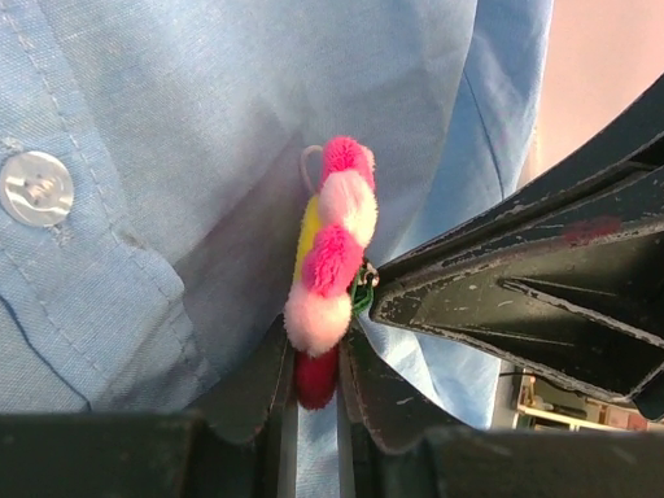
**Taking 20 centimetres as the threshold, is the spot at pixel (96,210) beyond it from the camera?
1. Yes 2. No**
2

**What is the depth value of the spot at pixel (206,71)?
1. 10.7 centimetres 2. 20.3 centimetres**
1

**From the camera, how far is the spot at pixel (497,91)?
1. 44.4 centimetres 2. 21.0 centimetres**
2

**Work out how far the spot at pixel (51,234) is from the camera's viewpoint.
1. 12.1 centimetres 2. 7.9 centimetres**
2

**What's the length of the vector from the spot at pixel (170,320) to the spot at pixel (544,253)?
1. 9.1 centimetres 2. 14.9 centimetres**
1

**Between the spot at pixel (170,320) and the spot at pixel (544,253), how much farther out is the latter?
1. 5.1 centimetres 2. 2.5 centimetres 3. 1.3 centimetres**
2

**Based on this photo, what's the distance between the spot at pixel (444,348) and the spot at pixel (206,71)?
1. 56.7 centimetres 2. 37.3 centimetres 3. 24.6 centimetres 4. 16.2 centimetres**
4

